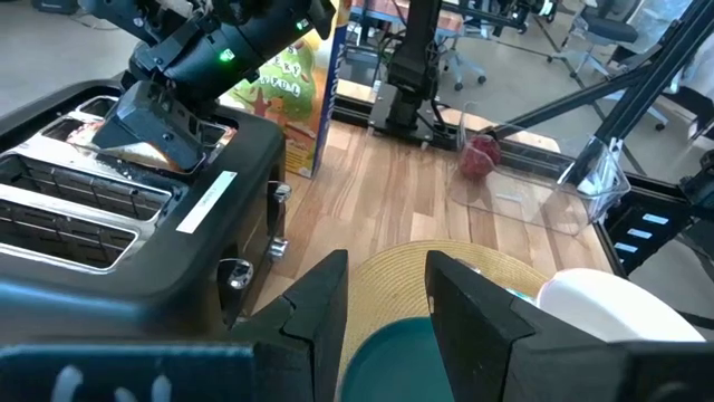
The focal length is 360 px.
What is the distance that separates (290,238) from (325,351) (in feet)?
1.37

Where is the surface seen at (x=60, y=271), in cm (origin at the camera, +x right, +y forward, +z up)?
(-17.6, 21.1, -4.0)

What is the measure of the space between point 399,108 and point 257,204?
0.45m

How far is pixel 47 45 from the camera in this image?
240.8cm

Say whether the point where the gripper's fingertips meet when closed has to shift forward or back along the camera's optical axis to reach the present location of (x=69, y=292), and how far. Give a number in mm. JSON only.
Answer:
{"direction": "forward", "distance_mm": 96}

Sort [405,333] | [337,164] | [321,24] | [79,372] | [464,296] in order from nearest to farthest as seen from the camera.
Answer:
[79,372] < [464,296] < [321,24] < [405,333] < [337,164]

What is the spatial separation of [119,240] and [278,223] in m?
0.16

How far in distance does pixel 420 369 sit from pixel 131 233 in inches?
11.40

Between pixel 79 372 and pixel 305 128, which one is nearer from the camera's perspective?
pixel 79 372

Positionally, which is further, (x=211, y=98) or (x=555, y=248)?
(x=555, y=248)

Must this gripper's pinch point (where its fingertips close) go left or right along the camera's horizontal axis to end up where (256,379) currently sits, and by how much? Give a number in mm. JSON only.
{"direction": "left", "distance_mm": 20}

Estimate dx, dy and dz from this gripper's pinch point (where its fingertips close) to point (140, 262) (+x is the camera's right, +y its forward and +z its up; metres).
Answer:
(-0.148, 0.115, -0.018)

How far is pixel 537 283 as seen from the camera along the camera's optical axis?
494 mm

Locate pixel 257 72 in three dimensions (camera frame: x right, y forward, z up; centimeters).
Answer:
(-8.2, 28.8, 10.6)

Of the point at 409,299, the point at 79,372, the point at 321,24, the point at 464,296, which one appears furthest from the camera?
the point at 409,299

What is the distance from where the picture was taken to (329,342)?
71 millimetres

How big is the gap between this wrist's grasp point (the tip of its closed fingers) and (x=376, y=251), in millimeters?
381

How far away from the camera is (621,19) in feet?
13.14

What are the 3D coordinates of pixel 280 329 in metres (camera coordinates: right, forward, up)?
(-0.013, 0.061, -0.021)

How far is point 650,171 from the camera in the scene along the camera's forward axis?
2708 millimetres

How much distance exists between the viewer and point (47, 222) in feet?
0.86

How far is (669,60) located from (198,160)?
0.68 metres

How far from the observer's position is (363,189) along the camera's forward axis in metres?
0.58

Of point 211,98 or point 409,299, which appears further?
point 409,299

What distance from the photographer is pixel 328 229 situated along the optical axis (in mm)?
501

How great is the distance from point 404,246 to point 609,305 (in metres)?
0.25

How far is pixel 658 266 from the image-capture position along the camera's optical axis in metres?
1.94
